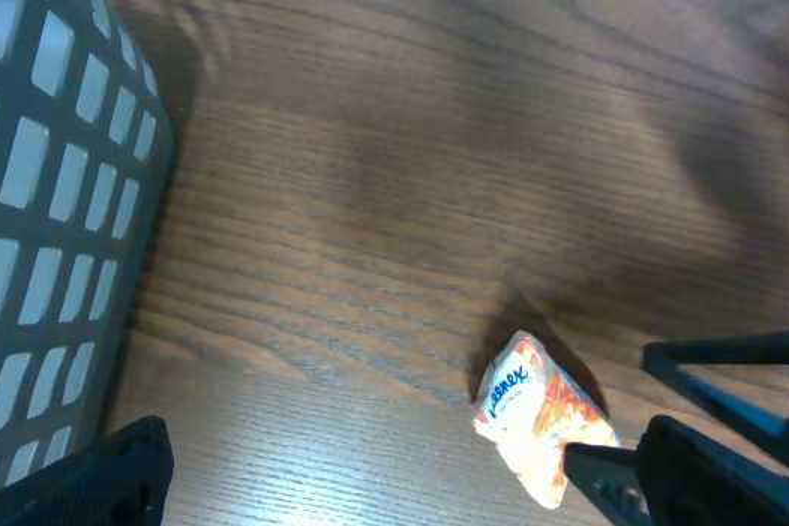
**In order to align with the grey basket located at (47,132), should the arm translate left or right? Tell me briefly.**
left

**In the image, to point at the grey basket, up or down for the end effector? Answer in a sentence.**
Move up in the image.

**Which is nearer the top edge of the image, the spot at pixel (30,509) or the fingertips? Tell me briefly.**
The fingertips are nearer the top of the image than the spot at pixel (30,509).

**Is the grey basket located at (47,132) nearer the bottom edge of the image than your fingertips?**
No.

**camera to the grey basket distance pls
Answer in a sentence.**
The grey basket sits about 14.9 centimetres away.

